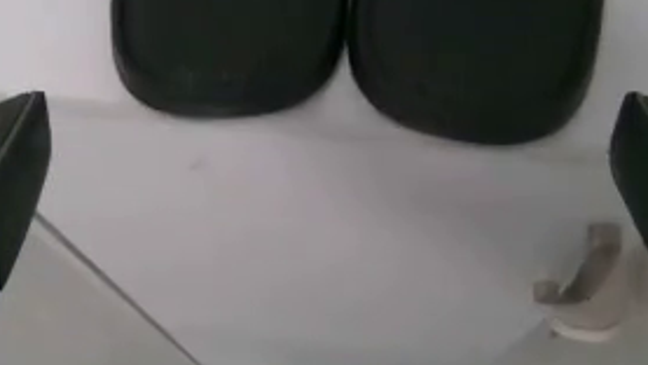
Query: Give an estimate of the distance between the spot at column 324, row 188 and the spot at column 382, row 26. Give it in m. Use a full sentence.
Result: The spot at column 324, row 188 and the spot at column 382, row 26 are 0.076m apart.
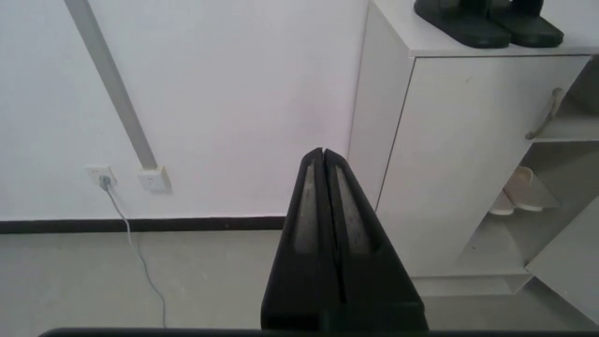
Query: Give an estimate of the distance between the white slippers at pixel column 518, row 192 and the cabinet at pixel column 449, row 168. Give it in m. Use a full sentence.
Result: The white slippers at pixel column 518, row 192 and the cabinet at pixel column 449, row 168 are 0.393m apart.
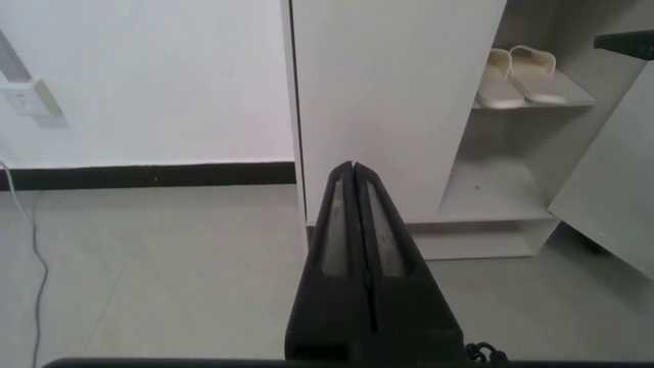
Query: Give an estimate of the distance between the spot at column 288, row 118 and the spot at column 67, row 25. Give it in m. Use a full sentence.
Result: The spot at column 288, row 118 and the spot at column 67, row 25 are 0.491m apart.
